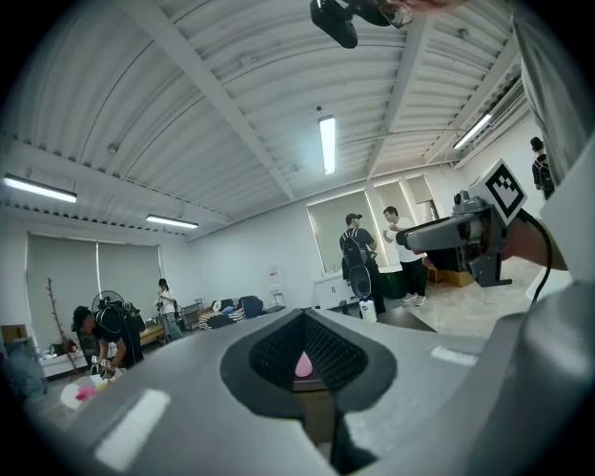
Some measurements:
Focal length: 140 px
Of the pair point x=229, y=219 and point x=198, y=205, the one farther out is point x=229, y=219.
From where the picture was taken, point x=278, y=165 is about 224 centimetres away.
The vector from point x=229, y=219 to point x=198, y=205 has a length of 98 centimetres.
